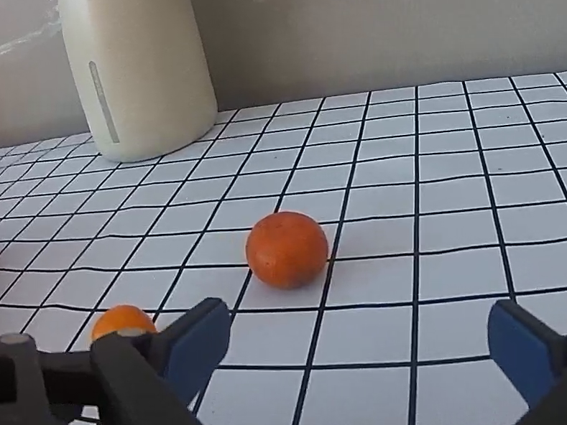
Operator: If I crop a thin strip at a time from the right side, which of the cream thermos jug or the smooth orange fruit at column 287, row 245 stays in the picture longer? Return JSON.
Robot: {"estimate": "the cream thermos jug"}
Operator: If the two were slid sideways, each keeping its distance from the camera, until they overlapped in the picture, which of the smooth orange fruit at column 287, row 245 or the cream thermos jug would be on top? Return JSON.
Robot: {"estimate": "the smooth orange fruit"}
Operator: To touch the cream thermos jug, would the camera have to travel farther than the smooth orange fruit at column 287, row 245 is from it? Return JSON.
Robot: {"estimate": "yes"}
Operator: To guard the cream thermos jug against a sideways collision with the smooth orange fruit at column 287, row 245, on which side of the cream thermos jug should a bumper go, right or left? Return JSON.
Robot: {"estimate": "right"}
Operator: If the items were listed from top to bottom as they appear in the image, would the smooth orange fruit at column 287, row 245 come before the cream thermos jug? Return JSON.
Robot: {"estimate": "no"}
